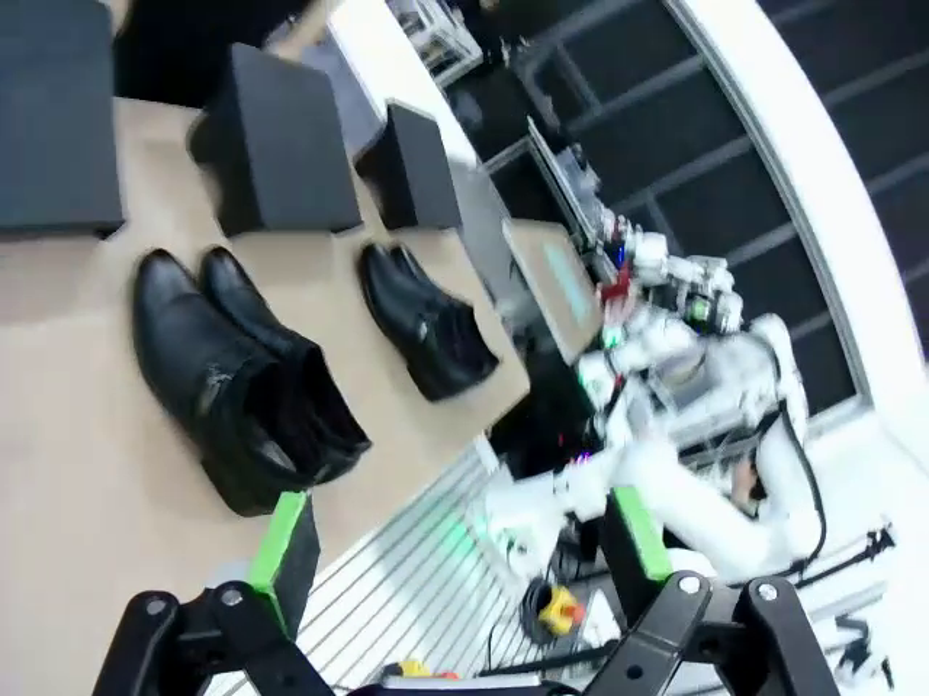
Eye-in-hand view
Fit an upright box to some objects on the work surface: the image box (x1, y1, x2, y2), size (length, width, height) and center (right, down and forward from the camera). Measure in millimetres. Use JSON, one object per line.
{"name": "black leather shoe", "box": [132, 249, 316, 516], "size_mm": [253, 67, 93], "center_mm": [-223, 23, 420]}

